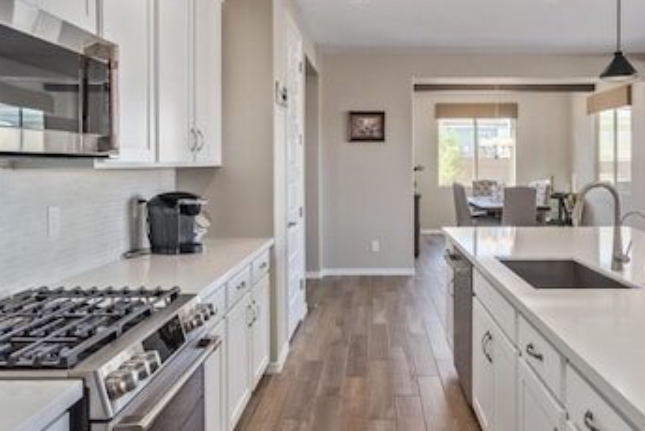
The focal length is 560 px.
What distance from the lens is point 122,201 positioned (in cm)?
279

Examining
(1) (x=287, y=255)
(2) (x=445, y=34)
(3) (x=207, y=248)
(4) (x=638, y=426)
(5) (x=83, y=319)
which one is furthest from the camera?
(2) (x=445, y=34)

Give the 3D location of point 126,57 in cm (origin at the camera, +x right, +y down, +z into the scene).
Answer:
(-73, -60, 210)

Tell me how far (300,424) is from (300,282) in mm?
1783

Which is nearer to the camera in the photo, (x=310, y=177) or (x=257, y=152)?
(x=257, y=152)

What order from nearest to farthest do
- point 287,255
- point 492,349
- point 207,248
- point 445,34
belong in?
point 492,349 < point 207,248 < point 287,255 < point 445,34

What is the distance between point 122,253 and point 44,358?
1.53 metres

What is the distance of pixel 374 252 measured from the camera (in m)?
6.42

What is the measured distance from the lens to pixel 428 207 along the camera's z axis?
10081mm

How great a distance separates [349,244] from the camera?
6.42 metres

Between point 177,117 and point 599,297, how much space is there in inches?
76.4

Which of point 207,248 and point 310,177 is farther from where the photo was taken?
point 310,177

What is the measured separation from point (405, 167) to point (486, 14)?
83.1 inches

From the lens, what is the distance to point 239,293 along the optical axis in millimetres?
2661

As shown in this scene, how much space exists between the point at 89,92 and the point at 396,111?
4.80m

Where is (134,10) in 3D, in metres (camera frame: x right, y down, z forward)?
(-0.73, -0.80, 2.13)

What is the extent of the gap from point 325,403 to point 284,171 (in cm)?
145

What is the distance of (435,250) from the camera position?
8.39m

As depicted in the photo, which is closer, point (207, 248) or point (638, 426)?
point (638, 426)

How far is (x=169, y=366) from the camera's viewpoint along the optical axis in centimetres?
161

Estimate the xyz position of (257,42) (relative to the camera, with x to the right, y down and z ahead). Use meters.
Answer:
(-0.39, -1.06, 3.31)

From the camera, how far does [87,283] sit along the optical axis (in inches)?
86.8

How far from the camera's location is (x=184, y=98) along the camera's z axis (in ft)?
8.94
